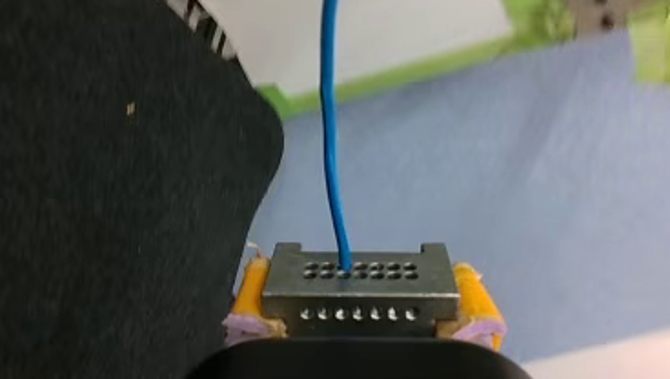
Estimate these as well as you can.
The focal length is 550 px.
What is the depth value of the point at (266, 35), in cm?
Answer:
~53 centimetres
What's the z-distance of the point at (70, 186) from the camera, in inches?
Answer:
~16 inches
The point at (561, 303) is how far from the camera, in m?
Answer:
~0.75 metres
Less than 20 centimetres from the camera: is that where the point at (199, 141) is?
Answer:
No
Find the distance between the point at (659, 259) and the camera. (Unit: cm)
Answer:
~71 centimetres
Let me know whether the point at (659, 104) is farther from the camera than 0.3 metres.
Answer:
Yes
